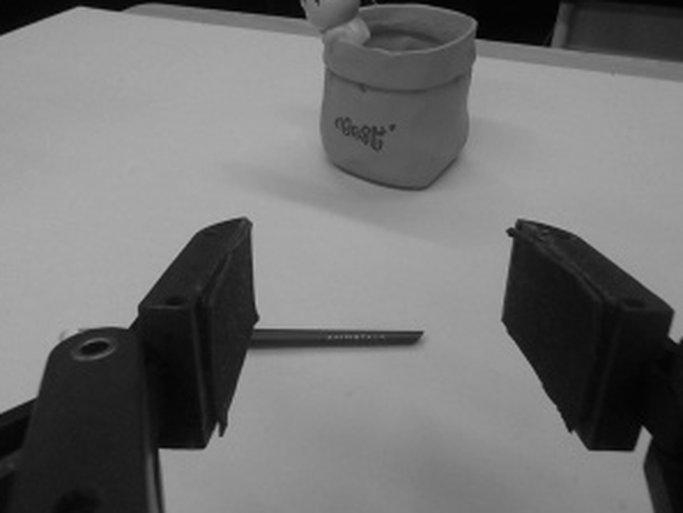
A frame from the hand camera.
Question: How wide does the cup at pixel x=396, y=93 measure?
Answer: 74 mm

